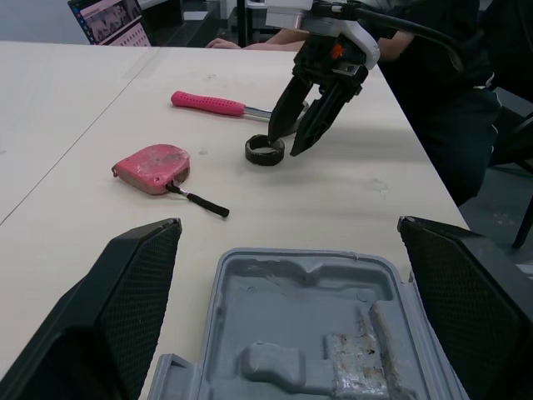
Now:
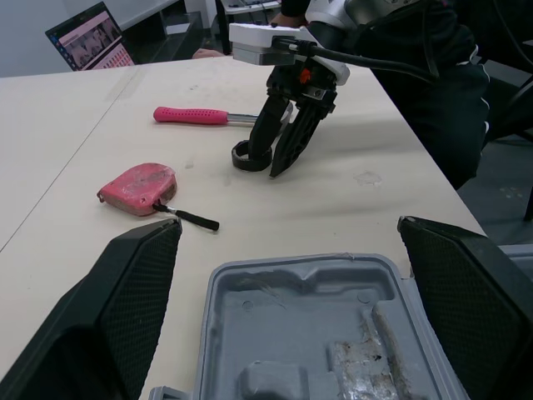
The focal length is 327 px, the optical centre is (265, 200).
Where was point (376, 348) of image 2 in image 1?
[371, 343]
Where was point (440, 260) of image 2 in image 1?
on the gripper
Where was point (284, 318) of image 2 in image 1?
[286, 306]
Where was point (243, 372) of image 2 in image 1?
[245, 350]
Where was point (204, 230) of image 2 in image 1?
[214, 215]
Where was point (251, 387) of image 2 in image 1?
[251, 365]
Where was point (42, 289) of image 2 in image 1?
[51, 253]
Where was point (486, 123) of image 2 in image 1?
[492, 147]
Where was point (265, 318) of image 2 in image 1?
[268, 304]
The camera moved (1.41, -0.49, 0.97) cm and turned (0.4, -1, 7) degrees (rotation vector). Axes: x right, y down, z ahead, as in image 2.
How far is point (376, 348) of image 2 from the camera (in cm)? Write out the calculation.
In image 1: (371, 343)
Lens distortion: small
Corrected for the turn = (371, 343) rotated by (-0.4, 1, -7) degrees = (395, 332)
Parallax in x = 395 - 376 = 19 px
Pixels from centre = 395 - 265 = 130 px
Depth = (focal length * move right - pixels from centre * move ahead) / parallax = (327 * 1.41 - 130 * 0.97) / 19 = (461.07 - 126.1) / 19 = 334.97 / 19 = 17.6 cm
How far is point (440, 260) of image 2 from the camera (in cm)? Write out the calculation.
In image 1: it moves with the camera, so can't triangulate
Estimated depth ~ 7.9 cm
